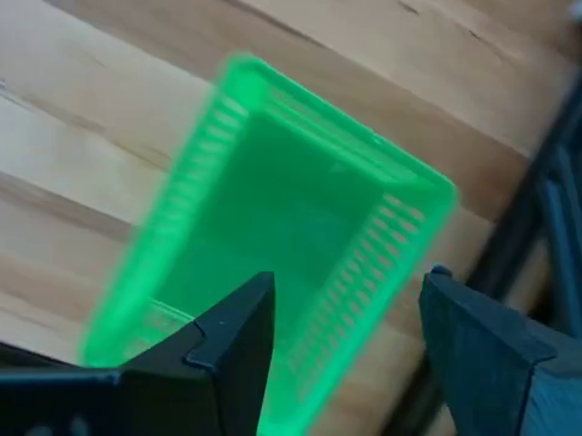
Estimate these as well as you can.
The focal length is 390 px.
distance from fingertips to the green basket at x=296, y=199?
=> 119 millimeters
